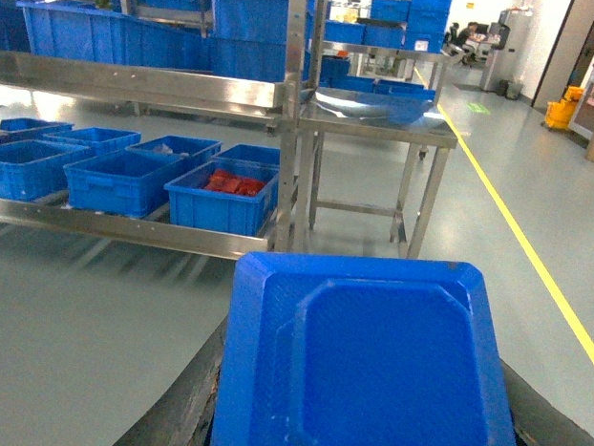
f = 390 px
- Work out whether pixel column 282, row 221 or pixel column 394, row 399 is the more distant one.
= pixel column 282, row 221
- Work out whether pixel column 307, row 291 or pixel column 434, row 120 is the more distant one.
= pixel column 434, row 120
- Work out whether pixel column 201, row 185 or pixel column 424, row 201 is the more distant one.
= pixel column 201, row 185
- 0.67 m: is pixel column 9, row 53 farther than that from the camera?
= yes
